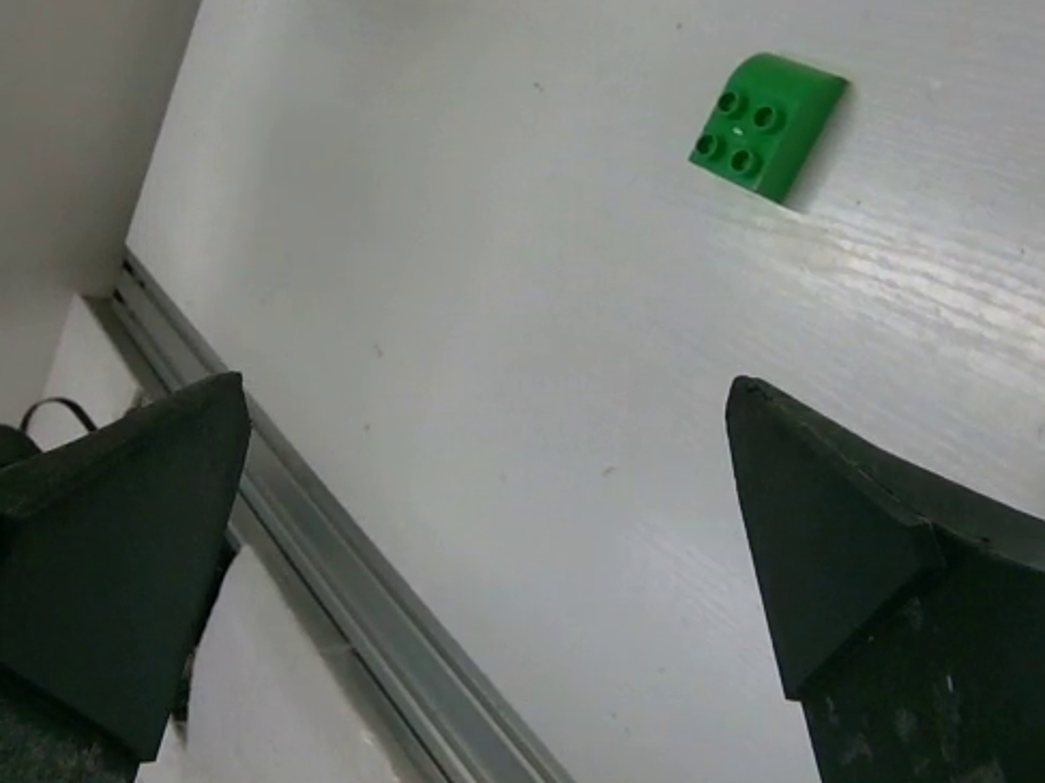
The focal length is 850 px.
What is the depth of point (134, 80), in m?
0.729
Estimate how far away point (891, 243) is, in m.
0.264
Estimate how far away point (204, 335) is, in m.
0.595
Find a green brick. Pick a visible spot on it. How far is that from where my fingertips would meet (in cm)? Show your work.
Where the fingertips would meet: pixel (483, 398), depth ≈ 14.9 cm
Green brick: pixel (771, 112), depth ≈ 28.0 cm
Ahead = object depth - fingertip depth = 28.0 - 14.9 = 13.1 cm
Right of the fingertips ≈ 9.1 cm
Down from the fingertips ≈ -7.8 cm
Total distance = √(ahead² + right² + down²) = √(13.1² + 9.1² + (-7.8)²) = 17.8 cm
